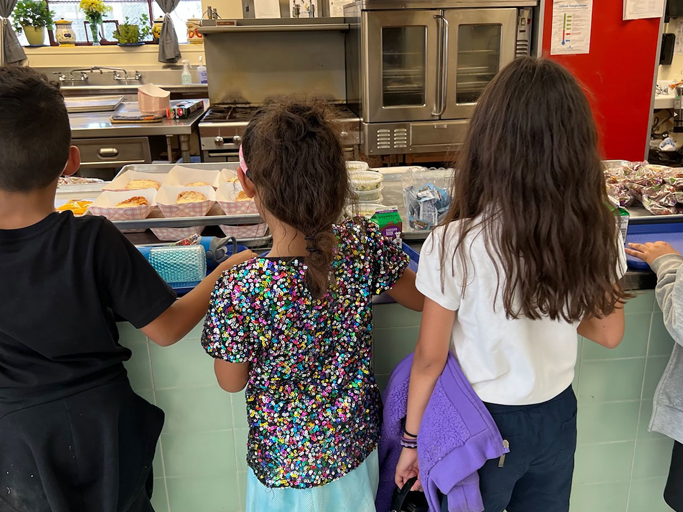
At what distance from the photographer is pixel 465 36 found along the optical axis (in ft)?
10.3

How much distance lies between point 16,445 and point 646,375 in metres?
1.26

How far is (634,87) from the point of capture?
3.19m

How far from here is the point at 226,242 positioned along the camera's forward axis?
124 cm

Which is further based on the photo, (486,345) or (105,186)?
(105,186)

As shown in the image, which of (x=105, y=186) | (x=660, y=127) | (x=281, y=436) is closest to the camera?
(x=281, y=436)

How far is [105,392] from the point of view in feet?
3.44

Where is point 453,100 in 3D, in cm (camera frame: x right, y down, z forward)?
(63, -87, 324)

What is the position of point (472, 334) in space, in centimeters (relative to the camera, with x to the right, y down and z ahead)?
(21, 13, 95)

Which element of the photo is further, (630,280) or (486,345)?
(630,280)

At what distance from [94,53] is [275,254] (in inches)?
237

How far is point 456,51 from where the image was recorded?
3117mm

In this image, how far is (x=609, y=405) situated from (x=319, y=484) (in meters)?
0.71

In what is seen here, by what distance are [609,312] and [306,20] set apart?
10.0 ft

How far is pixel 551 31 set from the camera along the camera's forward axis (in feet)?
10.1

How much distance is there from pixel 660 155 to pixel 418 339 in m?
3.68

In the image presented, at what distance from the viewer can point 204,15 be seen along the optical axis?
5604 mm

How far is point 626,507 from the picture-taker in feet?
4.63

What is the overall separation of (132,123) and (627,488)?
9.65 ft

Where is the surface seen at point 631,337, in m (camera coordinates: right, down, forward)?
(0.64, 0.18, 1.28)

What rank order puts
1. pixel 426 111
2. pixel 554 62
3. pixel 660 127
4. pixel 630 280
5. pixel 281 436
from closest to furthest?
pixel 554 62, pixel 281 436, pixel 630 280, pixel 426 111, pixel 660 127

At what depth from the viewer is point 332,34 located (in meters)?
3.74

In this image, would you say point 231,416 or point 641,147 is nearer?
point 231,416
